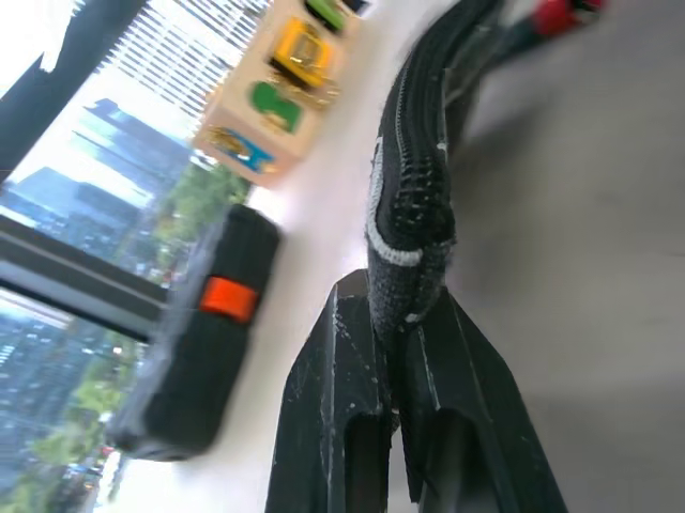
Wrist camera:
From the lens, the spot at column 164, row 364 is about 28 cm away.
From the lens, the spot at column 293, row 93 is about 49 cm away.
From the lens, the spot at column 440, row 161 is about 6 cm away.
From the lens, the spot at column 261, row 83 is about 48 cm away.
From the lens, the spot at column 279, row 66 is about 50 cm away.
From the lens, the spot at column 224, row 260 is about 34 cm away.
